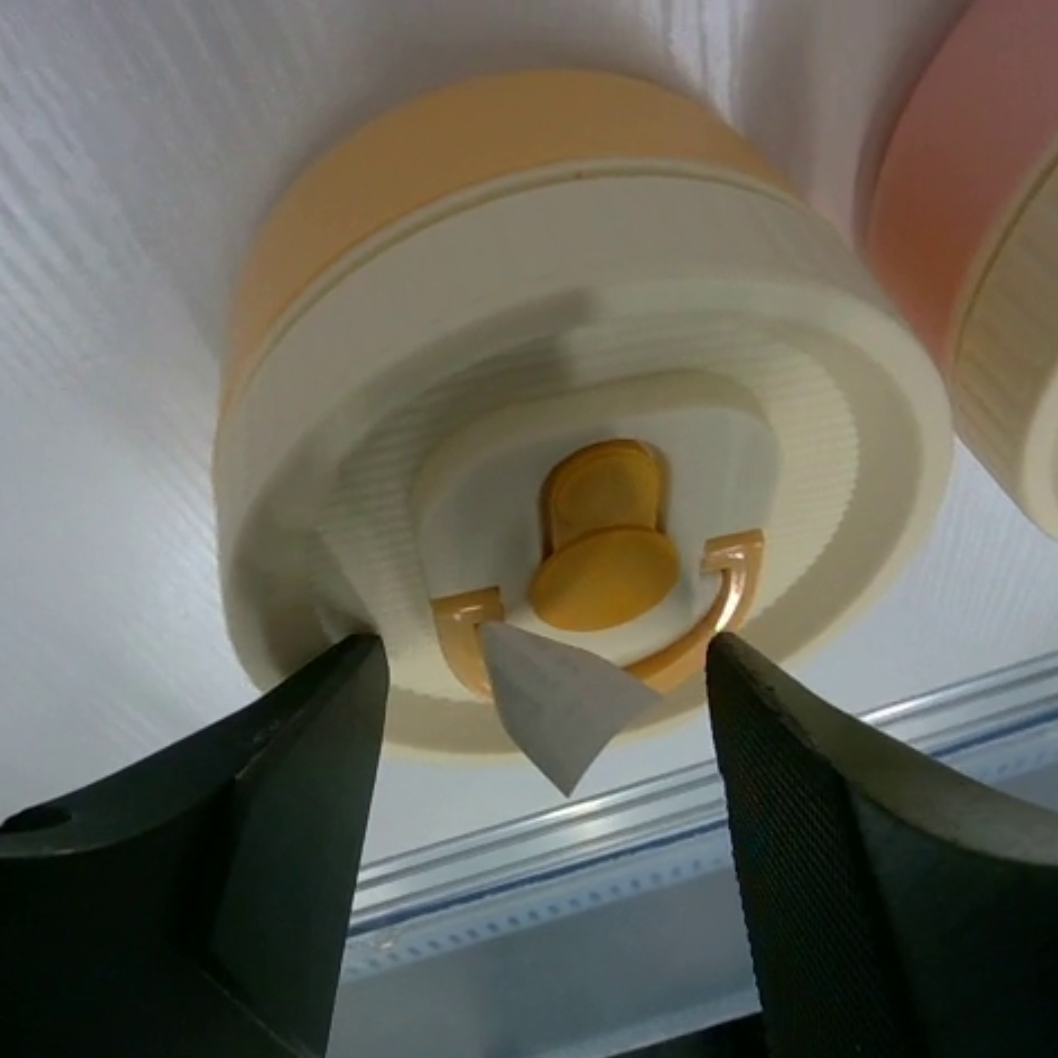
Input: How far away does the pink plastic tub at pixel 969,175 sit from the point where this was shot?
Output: ~13.8 centimetres.
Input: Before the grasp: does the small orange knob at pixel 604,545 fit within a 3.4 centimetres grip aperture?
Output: Yes.
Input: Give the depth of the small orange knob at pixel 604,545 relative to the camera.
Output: ~12.6 centimetres.
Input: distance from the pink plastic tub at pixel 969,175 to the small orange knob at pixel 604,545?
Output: ~8.5 centimetres.
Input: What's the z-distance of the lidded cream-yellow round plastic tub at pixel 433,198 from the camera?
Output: ~10.9 centimetres.
